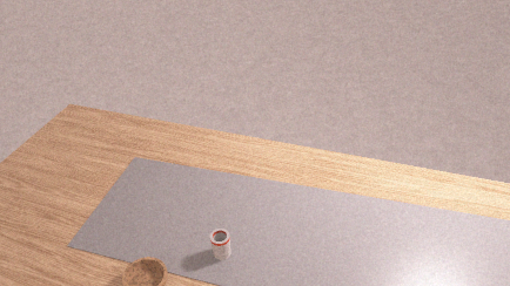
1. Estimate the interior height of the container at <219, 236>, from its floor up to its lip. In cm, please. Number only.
3.6
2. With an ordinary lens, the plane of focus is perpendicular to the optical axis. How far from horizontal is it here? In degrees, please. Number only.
52
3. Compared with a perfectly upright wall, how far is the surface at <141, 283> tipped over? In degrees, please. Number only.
90
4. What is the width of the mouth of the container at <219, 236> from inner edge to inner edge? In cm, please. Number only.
2.2
